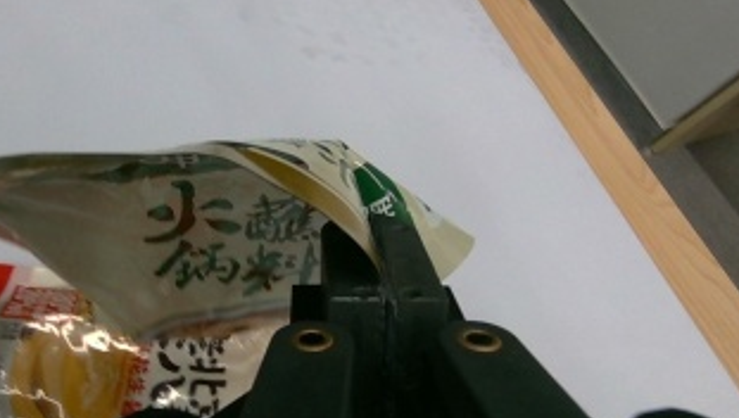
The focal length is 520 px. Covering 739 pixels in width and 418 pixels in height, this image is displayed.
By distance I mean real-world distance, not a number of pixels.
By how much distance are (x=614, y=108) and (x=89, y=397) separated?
5.052ft

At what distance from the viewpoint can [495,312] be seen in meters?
0.322

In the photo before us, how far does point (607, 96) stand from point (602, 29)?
0.178 meters

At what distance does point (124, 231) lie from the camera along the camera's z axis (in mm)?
127

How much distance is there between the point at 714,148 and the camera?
60.93 inches

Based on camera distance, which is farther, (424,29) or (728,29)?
(728,29)

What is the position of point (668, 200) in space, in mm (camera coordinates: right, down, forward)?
(248, -7, 455)

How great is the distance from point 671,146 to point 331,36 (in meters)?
1.343

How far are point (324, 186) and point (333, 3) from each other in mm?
350

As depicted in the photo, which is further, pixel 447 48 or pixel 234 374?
pixel 447 48

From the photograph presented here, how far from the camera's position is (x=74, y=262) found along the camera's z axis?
13.4 centimetres

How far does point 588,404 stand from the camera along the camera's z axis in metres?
0.311

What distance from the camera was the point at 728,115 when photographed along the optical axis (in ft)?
4.667

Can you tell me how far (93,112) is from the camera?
0.299 m

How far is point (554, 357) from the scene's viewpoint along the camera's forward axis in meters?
0.319

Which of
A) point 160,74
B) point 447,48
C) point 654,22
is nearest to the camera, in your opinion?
point 160,74

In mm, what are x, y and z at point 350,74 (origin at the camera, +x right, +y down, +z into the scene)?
(-15, -98, 381)
